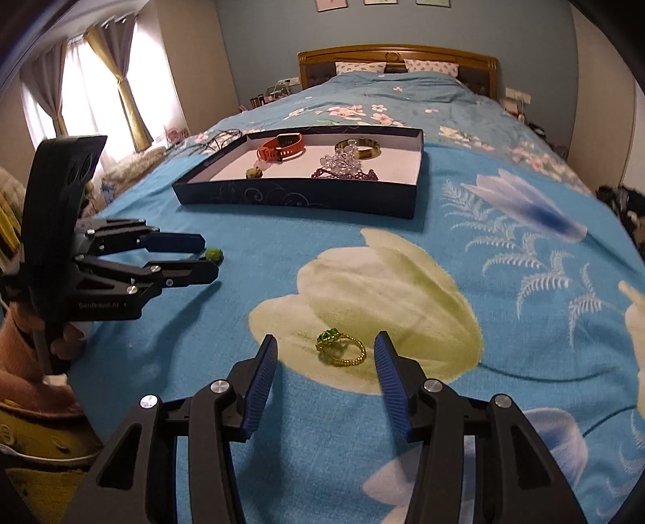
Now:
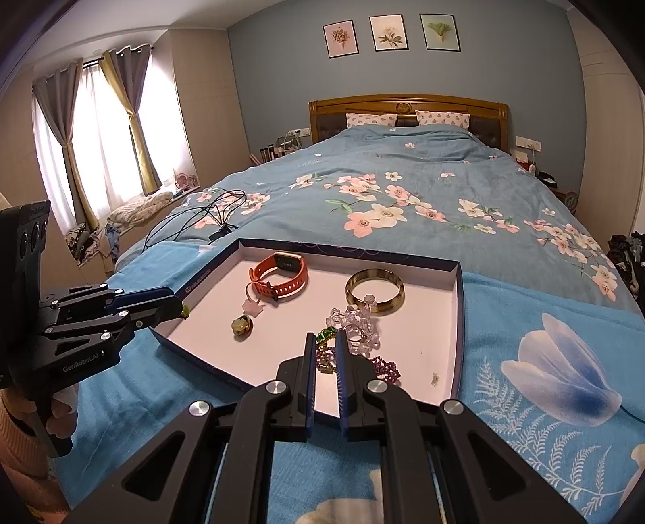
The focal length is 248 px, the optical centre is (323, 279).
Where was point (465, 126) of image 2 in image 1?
[453, 74]
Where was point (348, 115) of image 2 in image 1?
[337, 64]
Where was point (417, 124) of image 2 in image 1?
[406, 71]
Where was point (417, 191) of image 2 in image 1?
[401, 119]
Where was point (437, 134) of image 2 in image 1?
[425, 80]
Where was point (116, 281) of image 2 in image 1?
[130, 193]
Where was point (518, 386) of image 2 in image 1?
[478, 194]
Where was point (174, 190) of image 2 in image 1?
[166, 145]
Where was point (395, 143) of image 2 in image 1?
[383, 86]
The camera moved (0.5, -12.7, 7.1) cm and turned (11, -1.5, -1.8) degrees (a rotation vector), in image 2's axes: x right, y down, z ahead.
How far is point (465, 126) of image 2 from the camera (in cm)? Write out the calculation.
In image 1: (453, 74)
Lens distortion: too large to triangulate
Estimated depth ≈ 136.6 cm
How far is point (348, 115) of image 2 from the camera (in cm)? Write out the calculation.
In image 1: (337, 64)
Lens distortion: too large to triangulate
Estimated depth ≈ 179.9 cm
